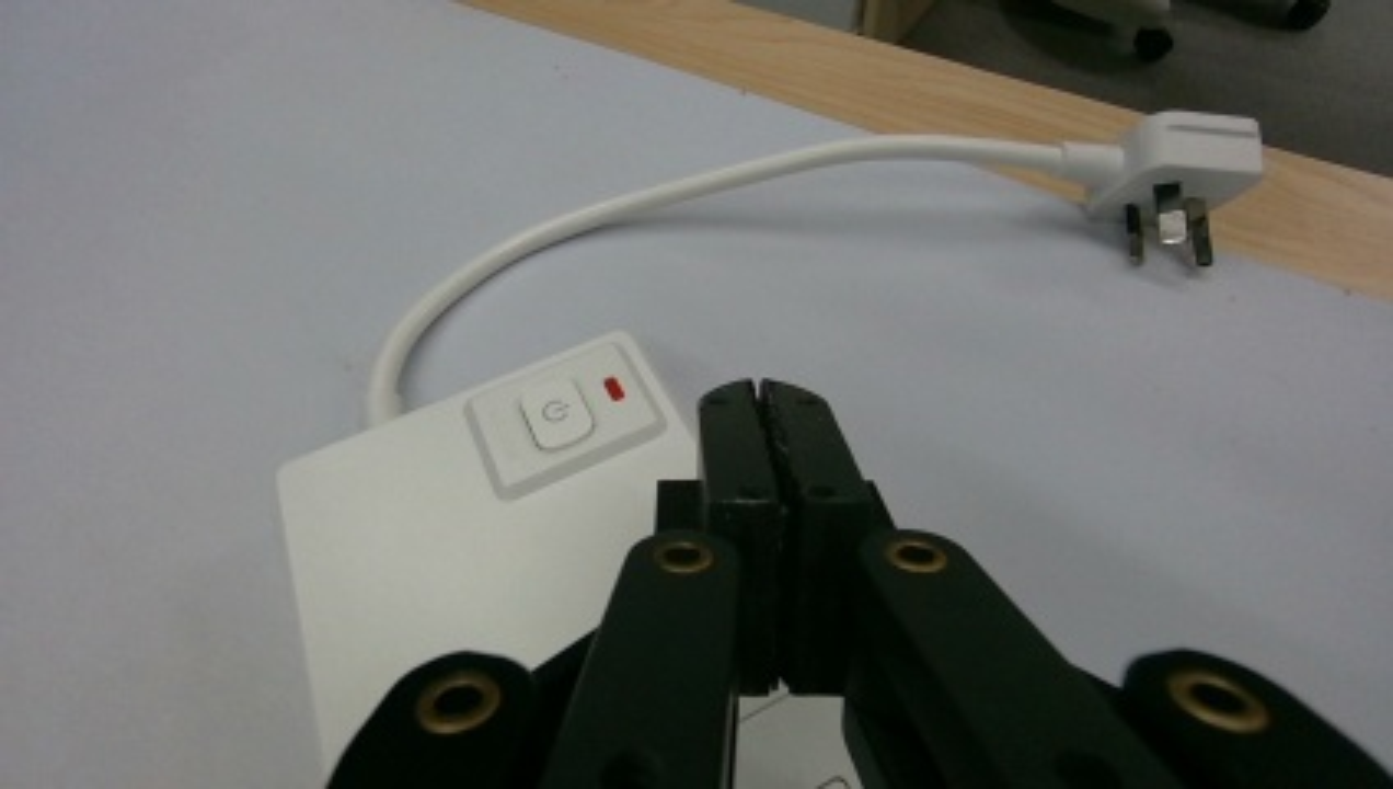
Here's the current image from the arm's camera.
Q1. What gripper opening do I need for the power button? Report lengths in m. Answer in JSON.
A1. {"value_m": 0.012}

Q2. What is the Euclidean distance between the plug at (1190, 152) and the power button at (560, 419)? Report lengths in m. Answer in JSON.
A2. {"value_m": 0.182}

